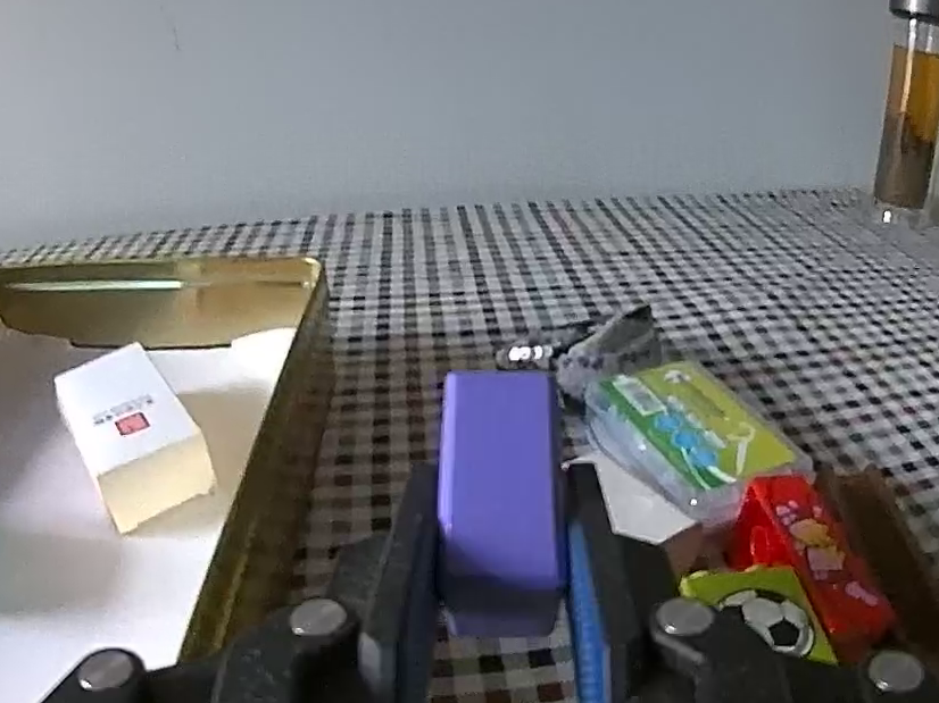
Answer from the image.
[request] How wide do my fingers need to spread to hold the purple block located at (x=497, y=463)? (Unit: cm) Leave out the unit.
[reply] 1.8
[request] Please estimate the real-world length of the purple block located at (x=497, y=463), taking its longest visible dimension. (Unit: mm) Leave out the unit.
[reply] 43
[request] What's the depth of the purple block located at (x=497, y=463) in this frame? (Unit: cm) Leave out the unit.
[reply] 10.6
